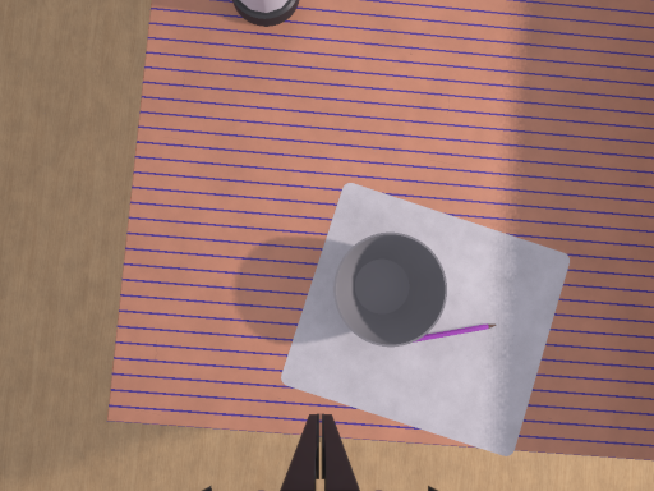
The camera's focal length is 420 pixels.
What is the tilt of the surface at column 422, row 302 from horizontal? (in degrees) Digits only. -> 59
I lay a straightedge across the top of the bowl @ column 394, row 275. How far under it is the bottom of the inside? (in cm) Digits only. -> 6
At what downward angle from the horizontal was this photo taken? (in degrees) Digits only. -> 87
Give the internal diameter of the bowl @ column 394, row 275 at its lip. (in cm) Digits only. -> 12
